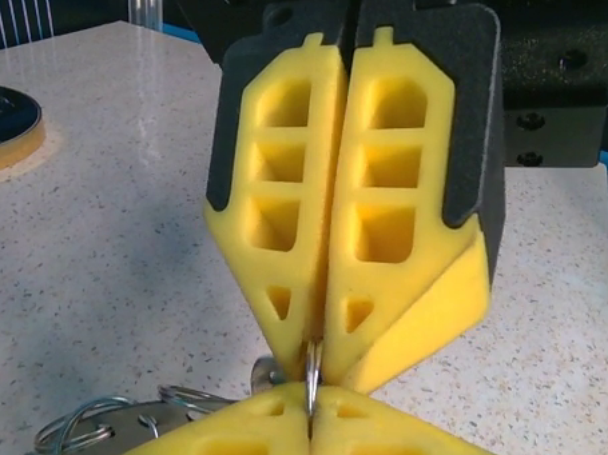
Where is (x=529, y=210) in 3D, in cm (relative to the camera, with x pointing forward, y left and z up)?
(47.8, -20.8, 1.6)

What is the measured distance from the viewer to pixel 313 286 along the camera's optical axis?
3.64 inches

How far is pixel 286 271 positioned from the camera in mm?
94

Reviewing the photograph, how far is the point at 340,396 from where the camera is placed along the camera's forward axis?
84mm

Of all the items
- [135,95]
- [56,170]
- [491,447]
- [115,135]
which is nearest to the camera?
[491,447]

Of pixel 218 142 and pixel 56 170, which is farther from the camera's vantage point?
pixel 56 170

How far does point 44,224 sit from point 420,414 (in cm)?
28.2

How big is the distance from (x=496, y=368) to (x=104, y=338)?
9.09 inches

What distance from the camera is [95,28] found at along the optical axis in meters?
0.742

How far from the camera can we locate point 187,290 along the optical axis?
1.097 feet

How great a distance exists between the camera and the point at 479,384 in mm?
301

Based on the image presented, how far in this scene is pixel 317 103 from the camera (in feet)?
0.322

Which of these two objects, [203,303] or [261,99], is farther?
[203,303]

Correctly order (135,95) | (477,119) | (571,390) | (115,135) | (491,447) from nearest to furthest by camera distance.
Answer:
(477,119)
(491,447)
(571,390)
(115,135)
(135,95)

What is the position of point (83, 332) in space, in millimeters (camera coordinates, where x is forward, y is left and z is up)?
(295, 125, -60)

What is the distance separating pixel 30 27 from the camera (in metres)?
0.667

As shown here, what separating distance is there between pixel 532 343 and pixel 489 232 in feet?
0.916

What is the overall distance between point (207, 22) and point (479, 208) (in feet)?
0.275

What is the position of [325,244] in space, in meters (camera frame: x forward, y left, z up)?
(0.095, -0.004, -0.003)

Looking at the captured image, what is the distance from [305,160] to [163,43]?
707 mm

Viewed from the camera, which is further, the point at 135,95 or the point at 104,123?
the point at 135,95

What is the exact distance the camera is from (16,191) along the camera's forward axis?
1.296ft

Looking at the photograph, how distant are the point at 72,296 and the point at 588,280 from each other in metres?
0.371
